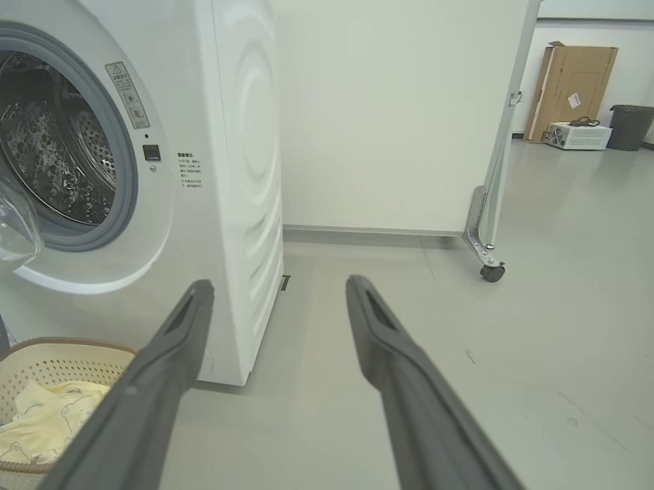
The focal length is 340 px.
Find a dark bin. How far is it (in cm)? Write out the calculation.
Position in the image: (630, 126)
Endpoints: (609, 126), (648, 129)
Span in pixels = √((648 - 609)² + (129 - 126)²) = 39 px
Physical span ≈ 26.1 cm
Depth = focal length × physical span / span in pixels = 340 × 26.1 / 39 = 227.5 cm
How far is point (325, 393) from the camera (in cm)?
66.6
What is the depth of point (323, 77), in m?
0.950
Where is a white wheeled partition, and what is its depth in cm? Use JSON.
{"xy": [391, 116], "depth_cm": 97.6}
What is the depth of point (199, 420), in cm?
62.3
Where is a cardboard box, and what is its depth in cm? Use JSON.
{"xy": [571, 88], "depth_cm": 243.4}
